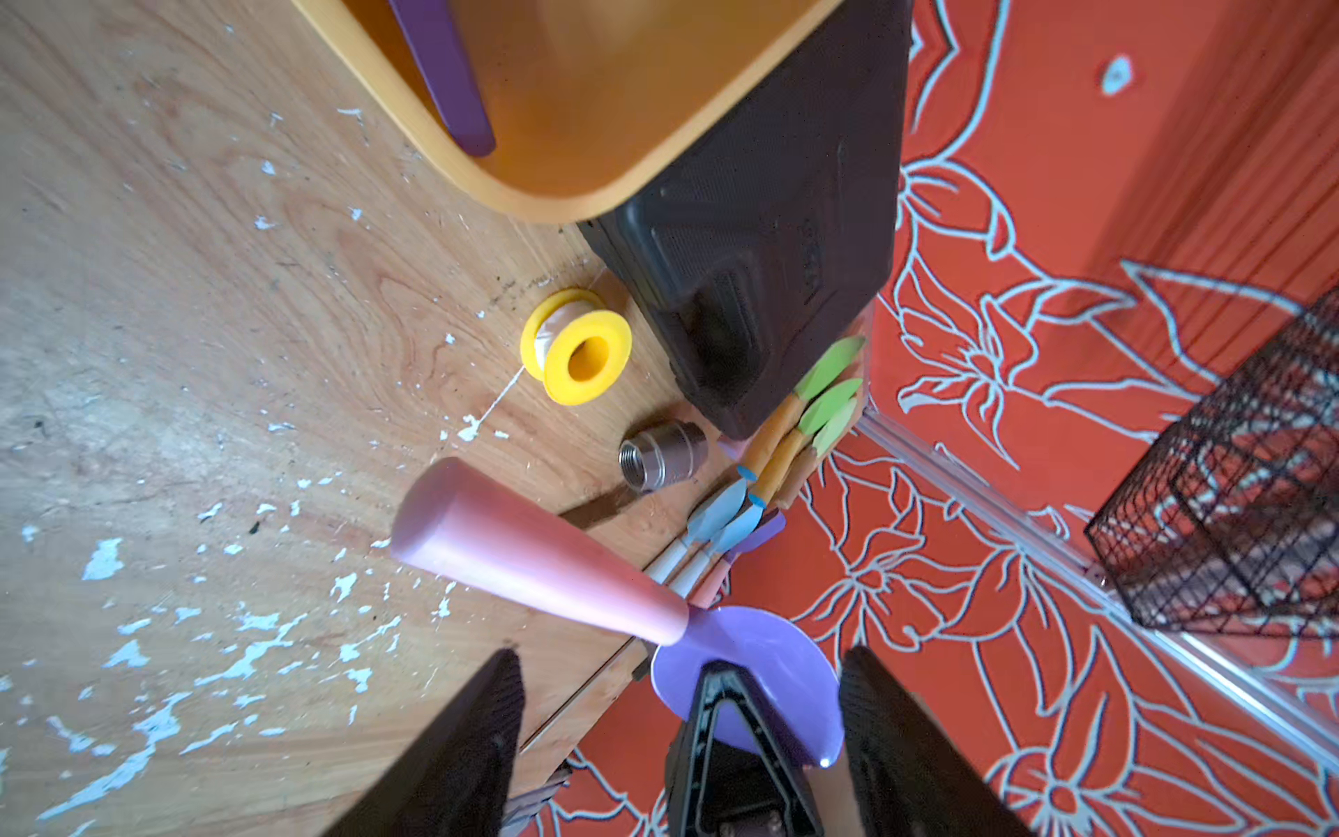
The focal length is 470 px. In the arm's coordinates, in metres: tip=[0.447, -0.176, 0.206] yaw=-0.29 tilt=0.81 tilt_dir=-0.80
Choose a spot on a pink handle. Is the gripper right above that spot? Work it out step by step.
Pink handle: pixel (538, 558)
Where the gripper would land: (365, 272)
Gap right in the picture: about -0.007 m (measured parallel to the ground, though from here the point appears right of the landing spot)
Gap up in the picture: about -0.025 m
Picture right, in the arm's axes = (cos(yaw), sin(yaw)) = (cos(-0.29), sin(-0.29)) = (0.958, -0.286)
Picture up, in the arm's axes = (-sin(yaw), cos(yaw)) = (0.286, 0.958)
Move = gap right * picture right + gap up * picture up = -0.007 * (0.958, -0.286) + (-0.025) * (0.286, 0.958) = (-0.014, -0.022) m
New position = tip + move = (0.447, -0.176) + (-0.014, -0.022) = (0.433, -0.198) m
Length of the move = sqrt((-0.014)^2 + (-0.022)^2) = 0.026 m
Lined up (within 0.02 m)? 0.026 >= 0.02, so no
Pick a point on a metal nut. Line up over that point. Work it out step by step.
Metal nut: pixel (663, 455)
Where the gripper would land: (365, 272)
Gap right in the picture: about 0.115 m
Gap up in the picture: about -0.175 m
Picture right, in the arm's axes = (cos(yaw), sin(yaw)) = (cos(-0.29), sin(-0.29)) = (0.958, -0.286)
Picture up, in the arm's axes = (-sin(yaw), cos(yaw)) = (0.286, 0.958)
Move = gap right * picture right + gap up * picture up = 0.115 * (0.958, -0.286) + (-0.175) * (0.286, 0.958) = (0.060, -0.201) m
New position = tip + move = (0.447, -0.176) + (0.060, -0.201) = (0.507, -0.377) m
Length of the move = sqrt(0.060^2 + (-0.201)^2) = 0.210 m
Lined up before moving (within 0.02 m)? 0.210 >= 0.02, so no
